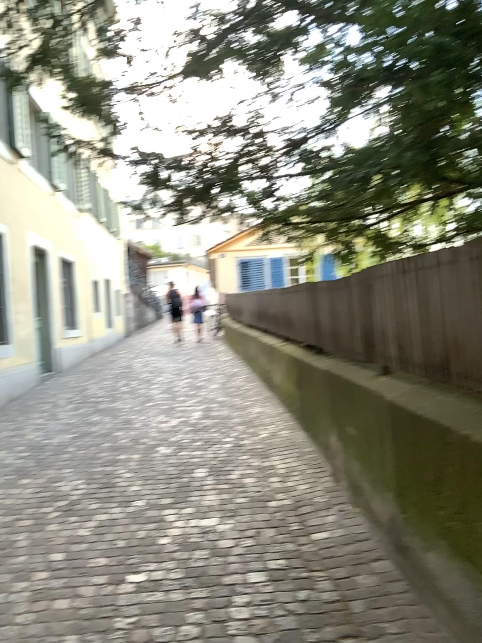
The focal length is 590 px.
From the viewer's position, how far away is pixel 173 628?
8.08 feet

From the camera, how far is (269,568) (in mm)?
2960

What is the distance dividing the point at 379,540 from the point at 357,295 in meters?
1.52

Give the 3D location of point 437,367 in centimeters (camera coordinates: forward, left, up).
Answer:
(269, -90, -21)

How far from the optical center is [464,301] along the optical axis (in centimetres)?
232

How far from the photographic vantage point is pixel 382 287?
3326mm

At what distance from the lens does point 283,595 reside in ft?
8.86

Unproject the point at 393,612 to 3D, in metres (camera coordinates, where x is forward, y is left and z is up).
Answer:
(2.52, -0.65, -1.25)

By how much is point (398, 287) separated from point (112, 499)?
2.34m

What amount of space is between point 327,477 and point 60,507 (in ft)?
6.04

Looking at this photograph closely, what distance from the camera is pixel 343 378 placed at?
12.5ft

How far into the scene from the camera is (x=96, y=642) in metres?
2.39

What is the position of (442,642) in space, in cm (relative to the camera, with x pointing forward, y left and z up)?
(229, -79, -125)

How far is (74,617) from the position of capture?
2570mm

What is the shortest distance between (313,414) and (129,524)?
1.98 m

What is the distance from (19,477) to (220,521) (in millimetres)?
1792

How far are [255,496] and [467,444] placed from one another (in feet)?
6.83

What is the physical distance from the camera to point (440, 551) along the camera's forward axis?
2395mm
